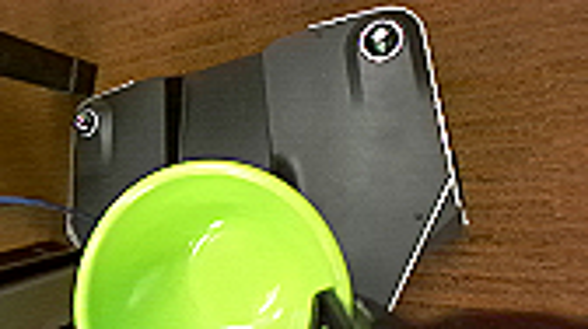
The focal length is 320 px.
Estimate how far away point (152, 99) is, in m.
0.56
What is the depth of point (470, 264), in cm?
55.7
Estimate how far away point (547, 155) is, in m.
0.52
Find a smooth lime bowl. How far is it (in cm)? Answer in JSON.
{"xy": [211, 253], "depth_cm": 16.7}
